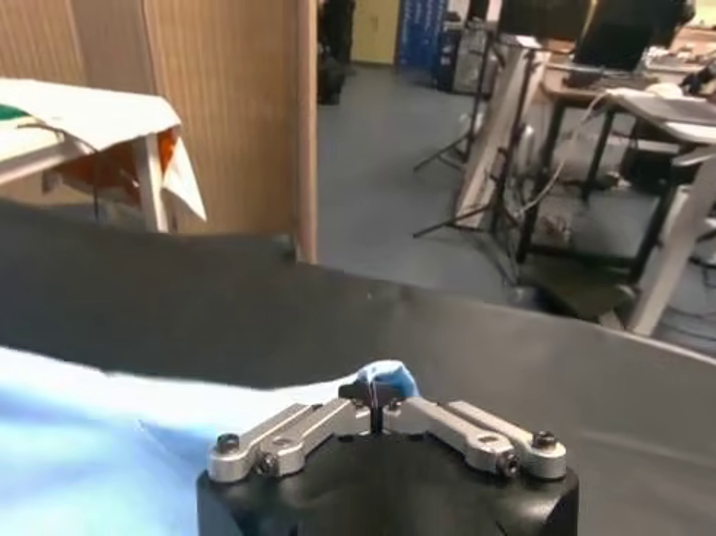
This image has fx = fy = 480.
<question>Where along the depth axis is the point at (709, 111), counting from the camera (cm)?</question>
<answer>Around 129.1cm.</answer>
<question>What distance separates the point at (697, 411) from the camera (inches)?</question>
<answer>Around 13.4in.</answer>
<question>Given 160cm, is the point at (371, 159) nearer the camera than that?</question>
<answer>No.</answer>
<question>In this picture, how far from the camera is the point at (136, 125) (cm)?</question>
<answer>Around 100.0cm.</answer>
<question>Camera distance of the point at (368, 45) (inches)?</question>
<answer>Around 242.4in.</answer>
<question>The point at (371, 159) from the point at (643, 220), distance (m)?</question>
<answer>Around 1.767m.</answer>
